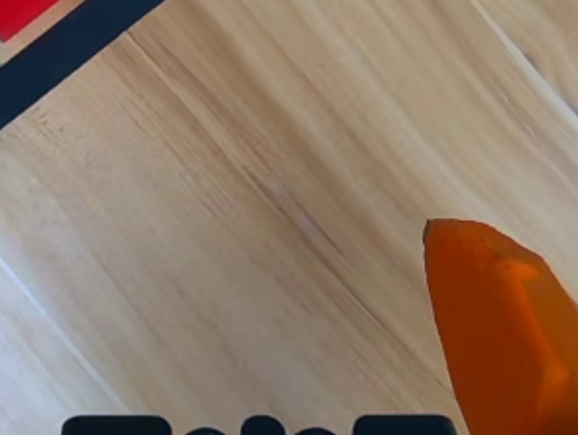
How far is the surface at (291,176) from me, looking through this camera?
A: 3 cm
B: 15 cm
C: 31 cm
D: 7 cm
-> C
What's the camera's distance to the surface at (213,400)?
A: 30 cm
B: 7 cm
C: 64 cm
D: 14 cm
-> A
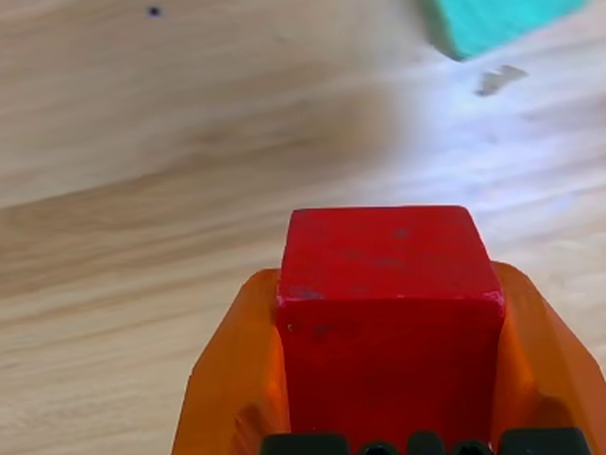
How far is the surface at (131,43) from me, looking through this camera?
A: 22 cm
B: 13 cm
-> A
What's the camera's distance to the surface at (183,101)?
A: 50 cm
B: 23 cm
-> B
